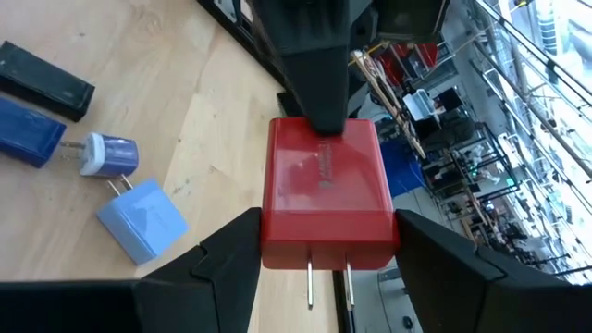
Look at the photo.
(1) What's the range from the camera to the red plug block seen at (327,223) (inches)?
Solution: 3.7
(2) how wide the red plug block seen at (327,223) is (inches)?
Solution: 1.7
